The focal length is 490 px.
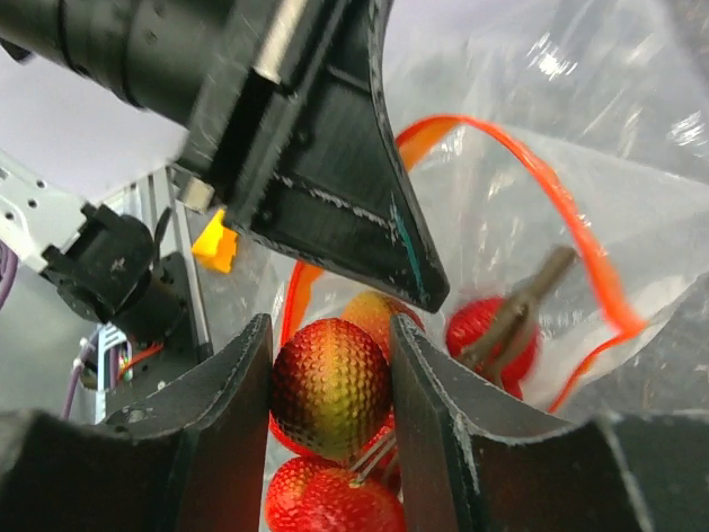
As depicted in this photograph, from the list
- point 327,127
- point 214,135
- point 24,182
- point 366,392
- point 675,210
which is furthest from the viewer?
point 675,210

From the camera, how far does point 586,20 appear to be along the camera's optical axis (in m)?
0.611

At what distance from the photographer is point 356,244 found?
0.179 metres

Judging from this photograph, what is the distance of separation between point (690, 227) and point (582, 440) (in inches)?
16.63

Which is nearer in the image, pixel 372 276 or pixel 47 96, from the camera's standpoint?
pixel 372 276

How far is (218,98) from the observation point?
0.469 feet

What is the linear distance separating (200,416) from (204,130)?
3.91 inches

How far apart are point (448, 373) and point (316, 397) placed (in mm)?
39

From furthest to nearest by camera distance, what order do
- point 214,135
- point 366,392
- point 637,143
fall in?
point 637,143
point 214,135
point 366,392

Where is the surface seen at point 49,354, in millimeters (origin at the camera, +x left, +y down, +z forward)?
(349, 101, 540)

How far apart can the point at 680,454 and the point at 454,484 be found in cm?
3.9

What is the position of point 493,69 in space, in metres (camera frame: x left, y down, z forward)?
(-0.172, -0.245, 0.610)

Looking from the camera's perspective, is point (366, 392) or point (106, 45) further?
point (106, 45)

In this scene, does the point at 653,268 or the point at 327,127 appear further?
the point at 653,268

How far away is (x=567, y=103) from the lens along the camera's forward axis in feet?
1.731

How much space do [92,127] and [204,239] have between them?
276 mm

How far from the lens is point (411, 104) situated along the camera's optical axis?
620 millimetres

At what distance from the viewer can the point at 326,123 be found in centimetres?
16.5

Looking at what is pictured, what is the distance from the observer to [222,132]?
0.146m

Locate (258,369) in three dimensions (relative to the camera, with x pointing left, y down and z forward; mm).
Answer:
(22, 23, 110)

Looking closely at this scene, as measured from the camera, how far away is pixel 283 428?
126 mm

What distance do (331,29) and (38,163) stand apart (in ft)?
2.181

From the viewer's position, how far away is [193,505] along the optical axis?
61 mm
